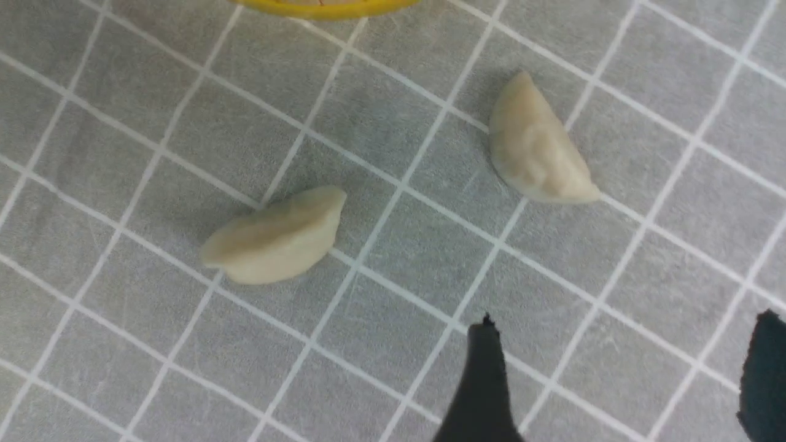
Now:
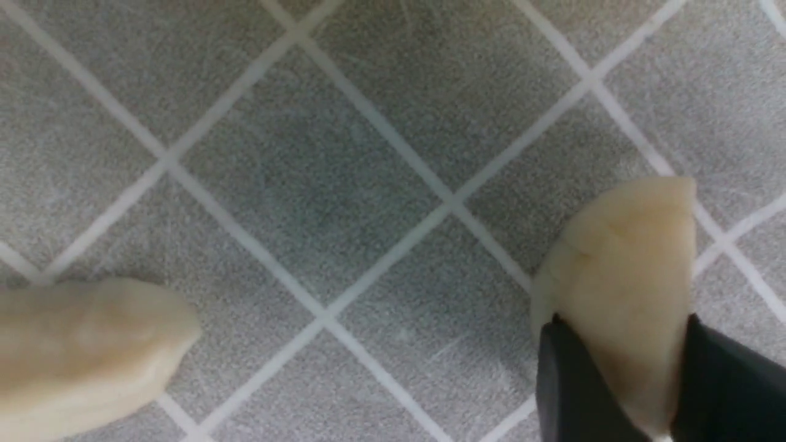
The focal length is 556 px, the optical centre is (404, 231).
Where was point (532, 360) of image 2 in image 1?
[514, 177]
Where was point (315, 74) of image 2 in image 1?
[361, 64]
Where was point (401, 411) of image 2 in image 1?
[457, 225]
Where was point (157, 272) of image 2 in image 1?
[314, 186]
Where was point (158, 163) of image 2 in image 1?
[300, 132]
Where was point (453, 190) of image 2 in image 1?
[445, 99]
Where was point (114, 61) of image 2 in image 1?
[268, 89]
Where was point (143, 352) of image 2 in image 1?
[322, 215]
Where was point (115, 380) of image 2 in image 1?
[313, 230]
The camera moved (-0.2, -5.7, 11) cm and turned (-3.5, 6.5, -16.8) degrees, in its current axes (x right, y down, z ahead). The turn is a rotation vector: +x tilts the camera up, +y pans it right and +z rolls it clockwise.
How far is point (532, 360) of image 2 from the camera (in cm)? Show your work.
Match in image 1: (514, 177)
Lens distortion: small
Without the rotation = (514, 177) rotated by (3.5, -6.5, 16.8) degrees = (467, 169)
Parallax in y = 169 - 360 = -191 px
Pixels from centre = 169 - 231 = -62 px
Depth = (focal length * move down - pixels from centre * move ahead) / parallax = (556 * (-5.7) - (-62) * 11) / (-191) = (-3169.2 - (-682)) / (-191) = -2487.2 / (-191) = 13.0 cm
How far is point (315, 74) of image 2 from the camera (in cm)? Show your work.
Match in image 1: (361, 64)
Lens distortion: small
Without the rotation = (361, 64) rotated by (3.5, -6.5, 16.8) degrees = (353, 10)
Parallax in y = 10 - 74 = -64 px
Pixels from centre = 10 - 231 = -221 px
Depth = (focal length * move down - pixels from centre * move ahead) / parallax = (556 * (-5.7) - (-221) * 11) / (-64) = (-3169.2 - (-2431)) / (-64) = -738.2 / (-64) = 11.5 cm
